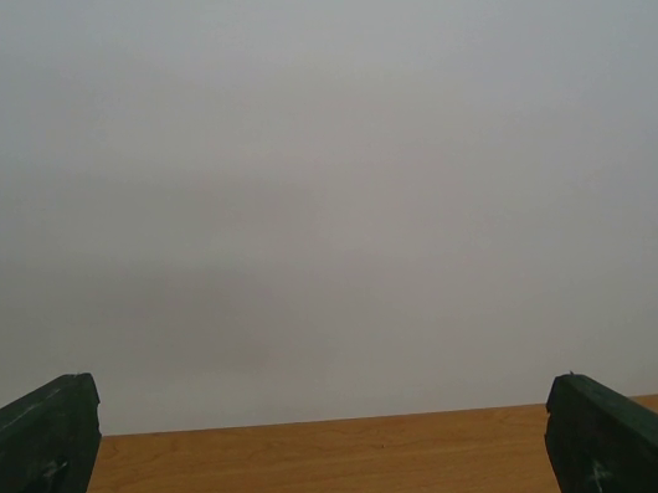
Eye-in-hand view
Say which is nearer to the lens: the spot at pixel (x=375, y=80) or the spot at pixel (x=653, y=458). the spot at pixel (x=653, y=458)
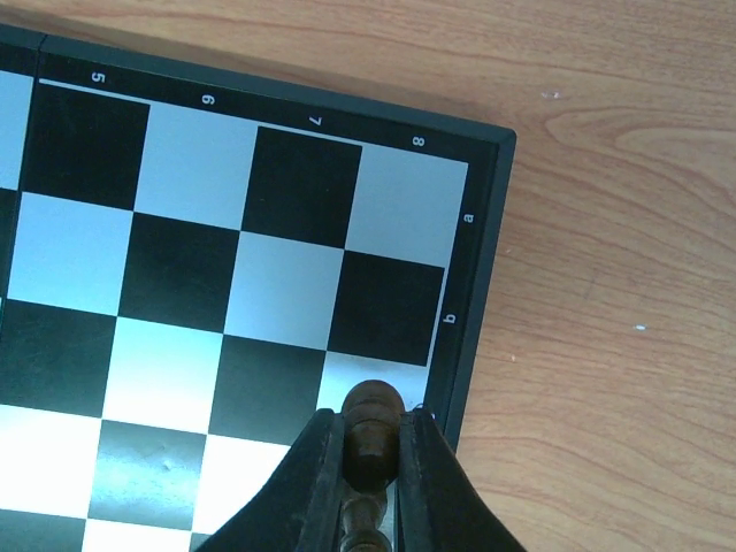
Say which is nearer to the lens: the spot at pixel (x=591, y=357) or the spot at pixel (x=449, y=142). the spot at pixel (x=449, y=142)
